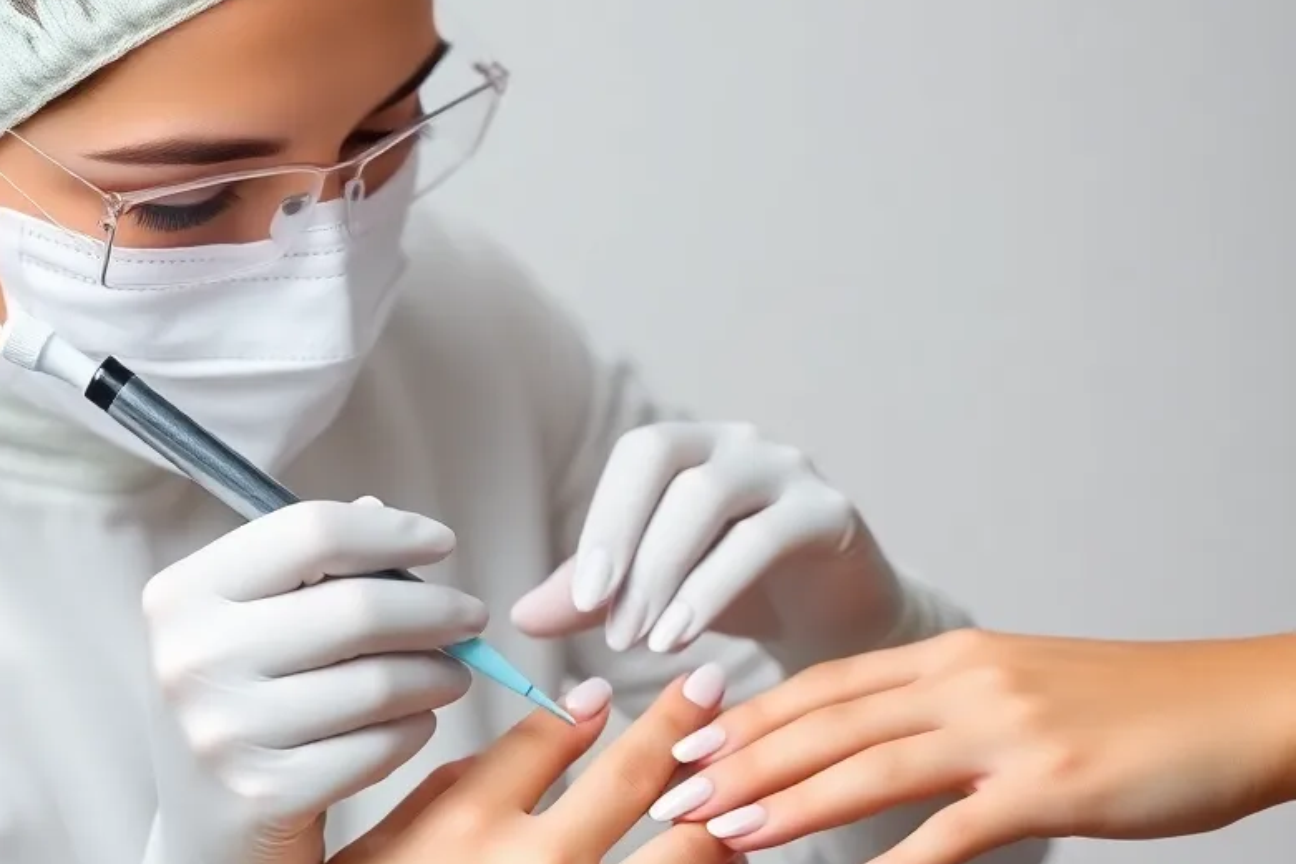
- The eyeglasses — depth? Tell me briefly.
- 94 centimetres from the camera.
